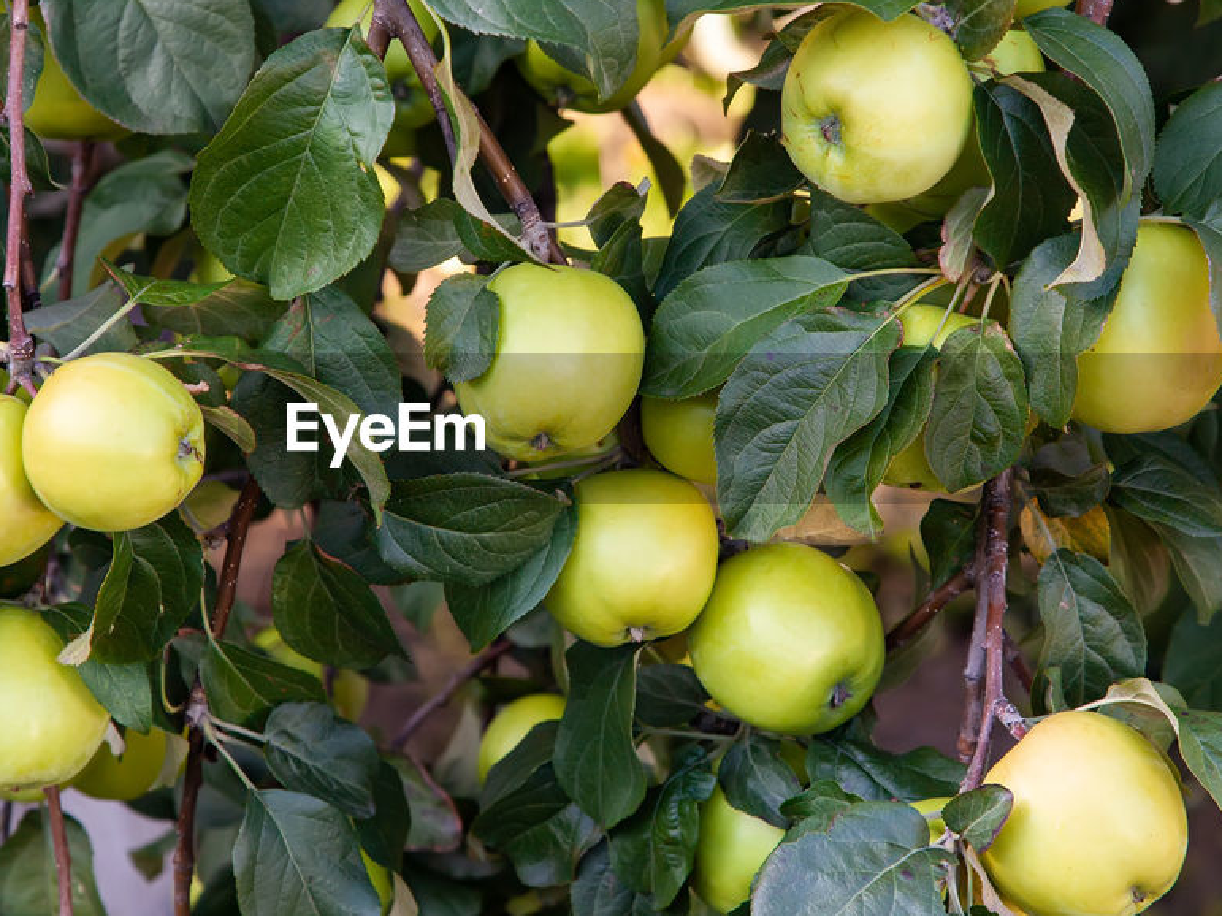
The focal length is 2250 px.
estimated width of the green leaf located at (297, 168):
5.5 centimetres.
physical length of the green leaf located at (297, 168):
8.0 centimetres.
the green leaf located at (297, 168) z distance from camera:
67.9 centimetres.
